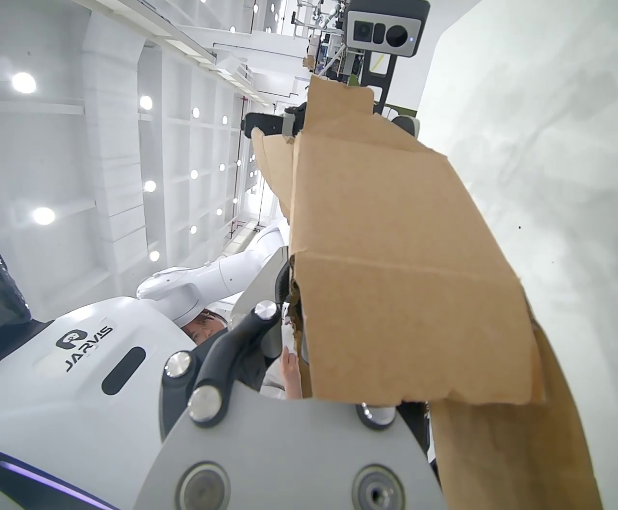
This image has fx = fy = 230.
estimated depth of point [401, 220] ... 0.08 m
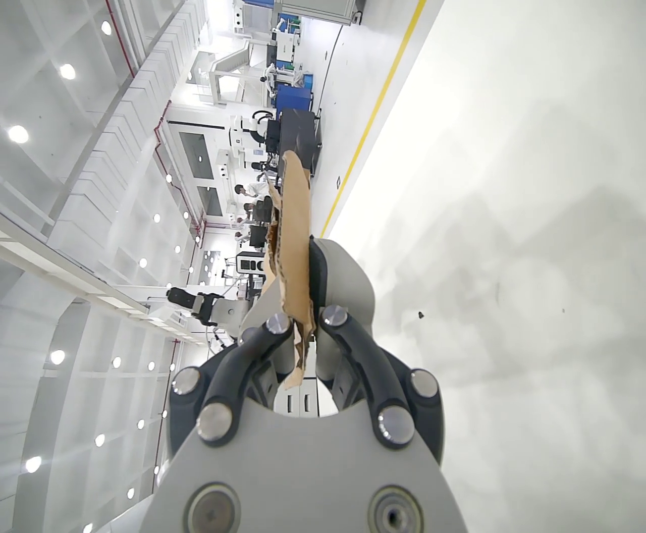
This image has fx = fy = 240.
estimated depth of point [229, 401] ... 0.06 m
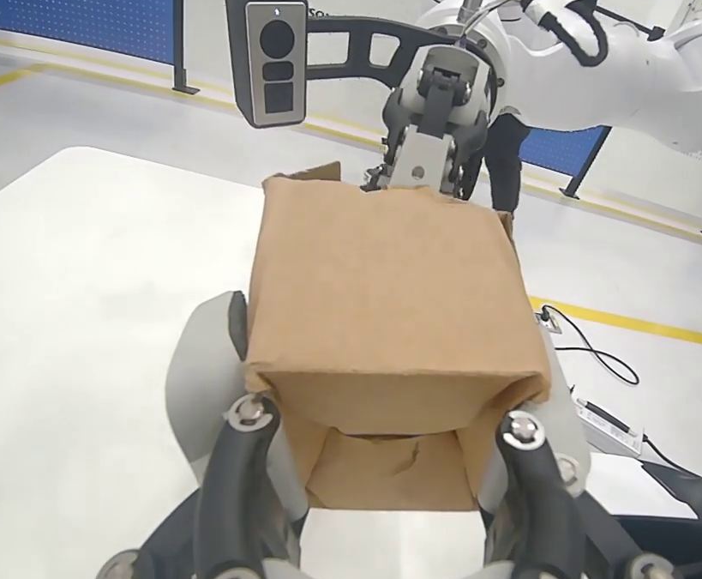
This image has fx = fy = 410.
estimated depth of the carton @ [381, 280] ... 0.11 m
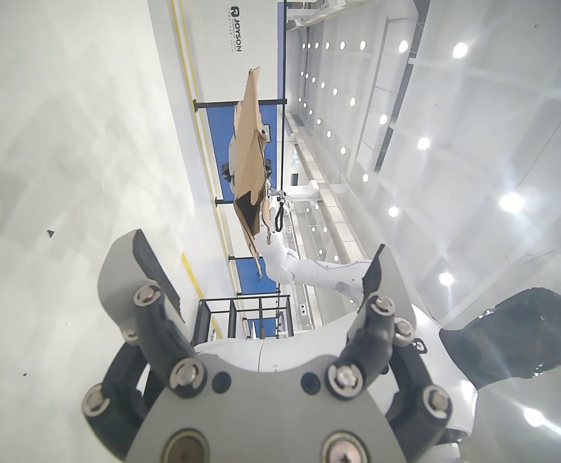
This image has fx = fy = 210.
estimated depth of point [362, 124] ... 5.13 m
